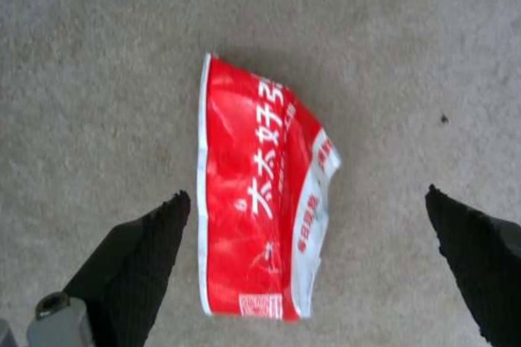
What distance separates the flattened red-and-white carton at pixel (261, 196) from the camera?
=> Approx. 0.225 m.
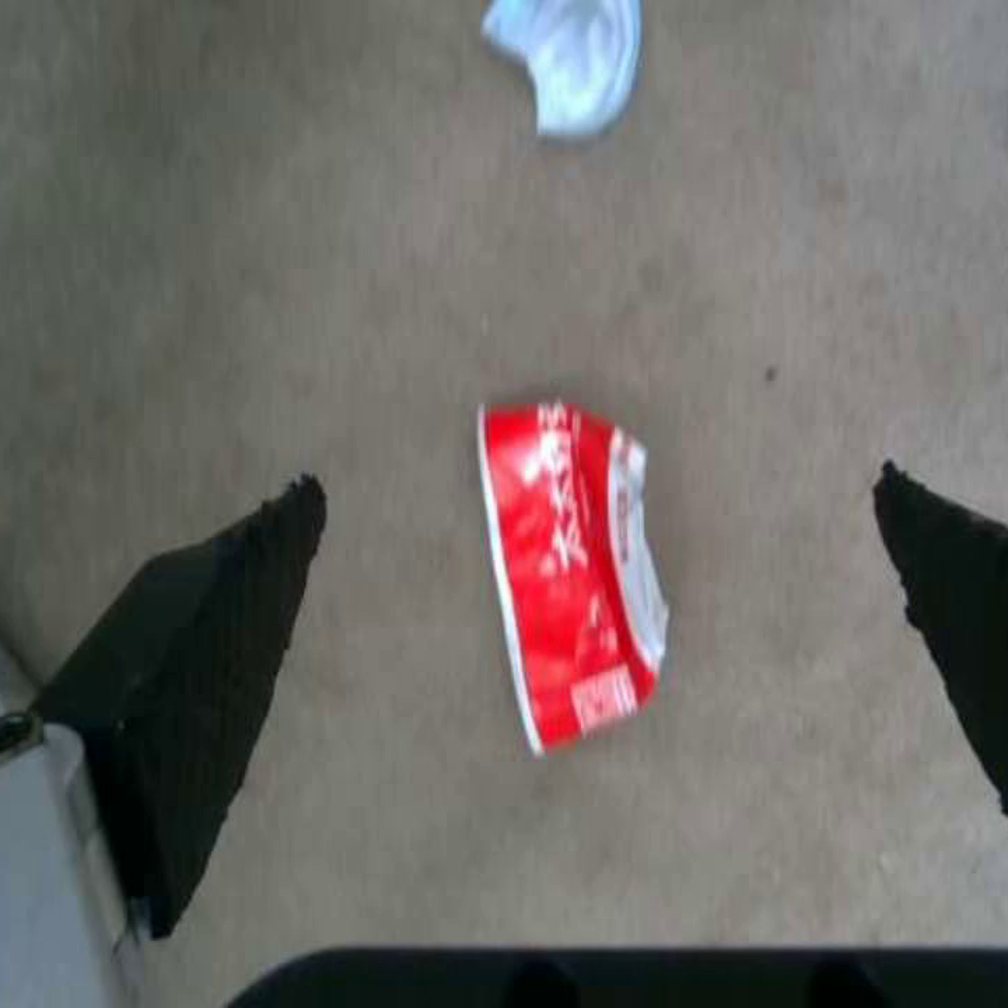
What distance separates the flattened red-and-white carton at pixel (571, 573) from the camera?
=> Approx. 0.429 m.
